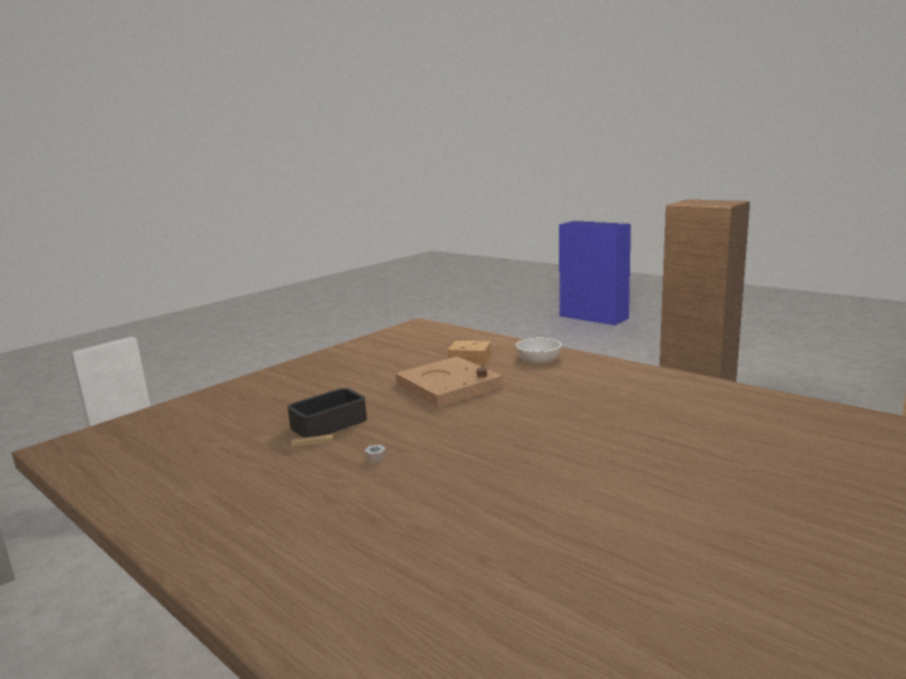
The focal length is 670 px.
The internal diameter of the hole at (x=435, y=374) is 50 mm.
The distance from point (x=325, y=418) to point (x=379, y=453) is 133 mm.
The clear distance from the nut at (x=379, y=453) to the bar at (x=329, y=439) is 77 mm.
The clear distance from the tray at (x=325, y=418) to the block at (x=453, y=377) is 109 mm.
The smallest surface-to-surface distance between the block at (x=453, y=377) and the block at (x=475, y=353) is 10 mm.
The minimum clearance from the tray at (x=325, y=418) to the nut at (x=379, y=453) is 103 mm.
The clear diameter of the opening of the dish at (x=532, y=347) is 82 mm.
